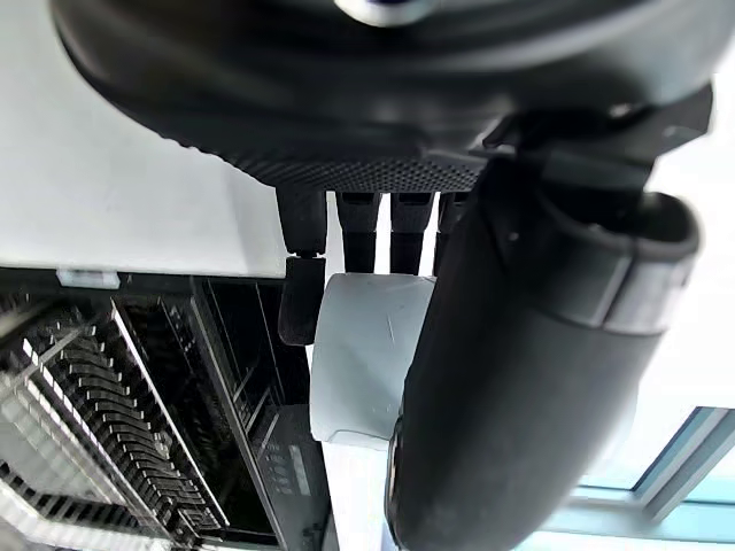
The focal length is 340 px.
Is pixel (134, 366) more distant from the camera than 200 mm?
Yes.
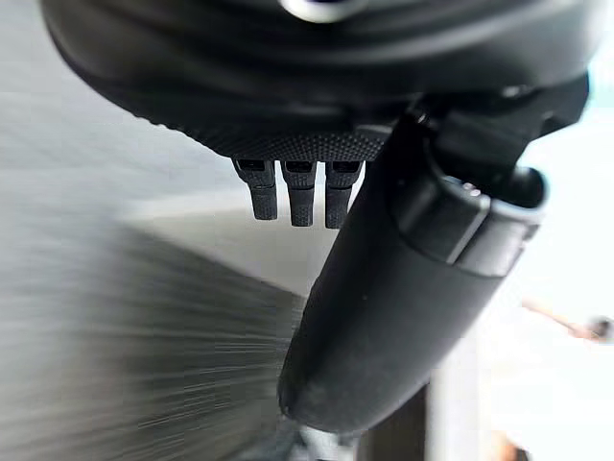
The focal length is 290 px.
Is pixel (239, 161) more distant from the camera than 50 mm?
Yes.
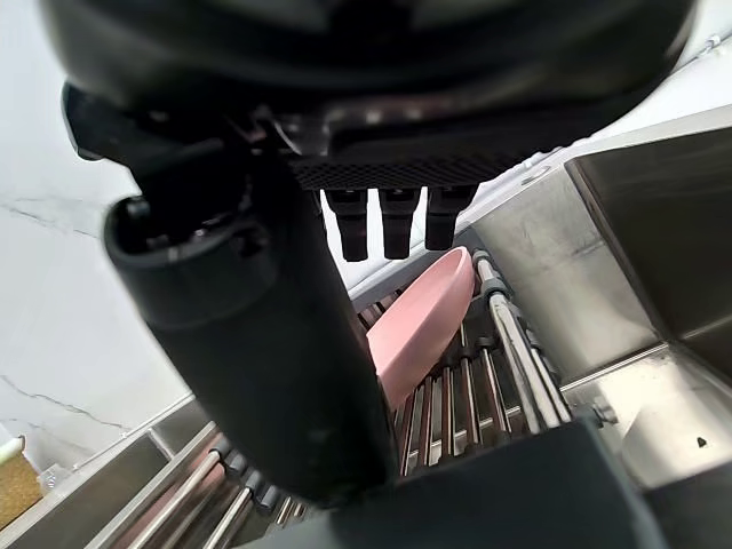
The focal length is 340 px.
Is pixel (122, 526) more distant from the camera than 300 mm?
No.
